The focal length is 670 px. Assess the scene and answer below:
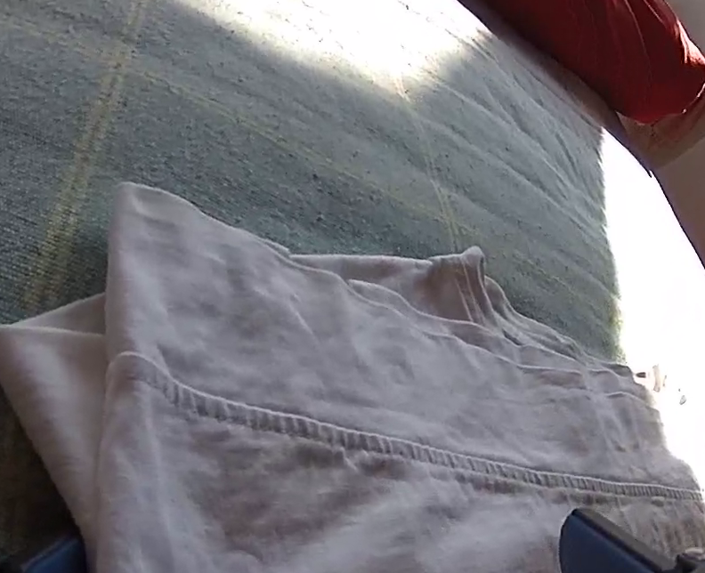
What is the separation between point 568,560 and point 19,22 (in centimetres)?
22.0

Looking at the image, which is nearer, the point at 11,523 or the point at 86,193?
the point at 11,523

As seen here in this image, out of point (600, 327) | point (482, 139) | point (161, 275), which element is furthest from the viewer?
point (482, 139)

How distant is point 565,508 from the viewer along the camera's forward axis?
208 mm

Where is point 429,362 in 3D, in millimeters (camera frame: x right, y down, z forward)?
(24, 24, 208)

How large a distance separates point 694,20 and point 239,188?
2327 mm

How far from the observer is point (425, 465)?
0.173 meters

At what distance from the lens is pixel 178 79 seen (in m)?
0.221

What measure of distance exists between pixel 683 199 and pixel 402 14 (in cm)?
161.6

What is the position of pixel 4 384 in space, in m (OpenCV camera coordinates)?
(-0.069, 0.018, 0.118)

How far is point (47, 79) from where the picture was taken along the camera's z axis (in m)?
0.181

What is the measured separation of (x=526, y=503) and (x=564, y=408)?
2.36 inches

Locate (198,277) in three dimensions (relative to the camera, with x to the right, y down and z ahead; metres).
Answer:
(-0.037, -0.003, 0.157)

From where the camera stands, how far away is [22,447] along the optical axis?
117mm

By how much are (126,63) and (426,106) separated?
0.190 meters

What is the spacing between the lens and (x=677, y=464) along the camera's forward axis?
288 millimetres

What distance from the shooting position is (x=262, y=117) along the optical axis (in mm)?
242

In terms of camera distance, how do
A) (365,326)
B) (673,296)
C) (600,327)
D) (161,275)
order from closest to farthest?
1. (161,275)
2. (365,326)
3. (600,327)
4. (673,296)

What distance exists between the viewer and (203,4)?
0.883 ft

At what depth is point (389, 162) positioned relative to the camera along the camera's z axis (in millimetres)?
285

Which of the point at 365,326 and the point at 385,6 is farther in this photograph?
the point at 385,6

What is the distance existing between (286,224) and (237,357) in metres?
0.073

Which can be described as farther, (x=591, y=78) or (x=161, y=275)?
(x=591, y=78)
